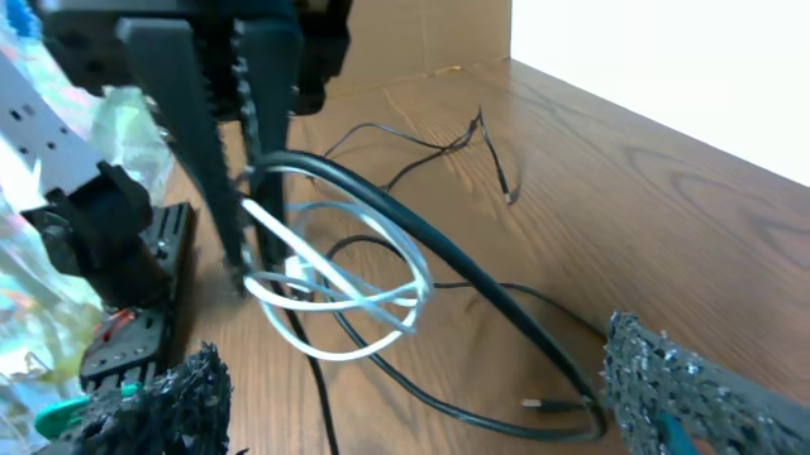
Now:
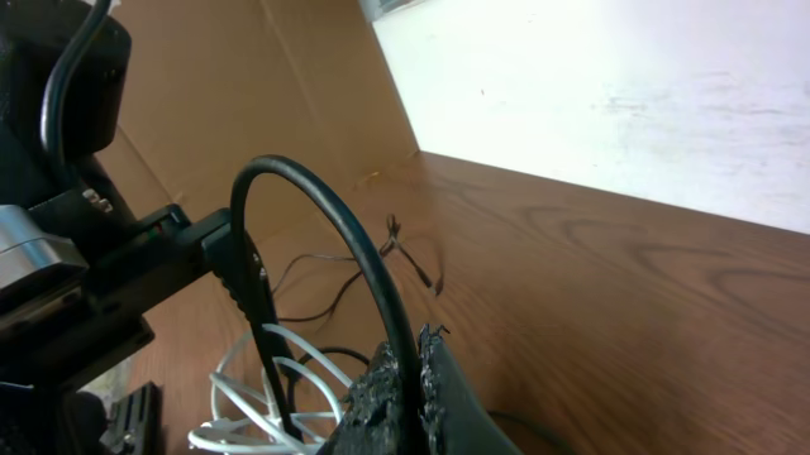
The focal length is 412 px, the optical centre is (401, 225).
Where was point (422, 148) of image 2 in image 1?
[513, 56]
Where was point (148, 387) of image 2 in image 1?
[185, 206]
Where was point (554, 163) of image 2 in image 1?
[679, 107]
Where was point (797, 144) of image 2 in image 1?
out of view
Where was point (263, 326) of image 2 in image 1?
moved
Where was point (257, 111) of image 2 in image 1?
out of view
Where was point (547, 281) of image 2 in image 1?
[642, 225]
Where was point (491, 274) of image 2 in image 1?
[577, 201]
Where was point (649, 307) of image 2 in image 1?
[763, 285]
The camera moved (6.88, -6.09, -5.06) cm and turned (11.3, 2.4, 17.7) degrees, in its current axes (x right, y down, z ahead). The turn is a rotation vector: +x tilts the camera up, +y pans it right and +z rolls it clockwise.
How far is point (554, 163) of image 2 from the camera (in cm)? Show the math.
Same point in image 1: (679, 107)
Lens distortion: small
Corrected for the turn = (679, 107) rotated by (-11.3, -2.4, -17.7) degrees = (608, 122)
Parallax in x = 608 - 554 = 54 px
Pixels from centre = 608 - 401 = 207 px
Depth = (focal length * move right - pixels from centre * move ahead) / parallax = (412 * 6.88 - 207 * (-5.06)) / 54 = (2834.56 - (-1047.42)) / 54 = 3881.98 / 54 = 71.9 cm
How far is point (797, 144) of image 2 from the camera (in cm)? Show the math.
Same point in image 1: out of view, so can't triangulate
Estimated depth ~ 40.0 cm
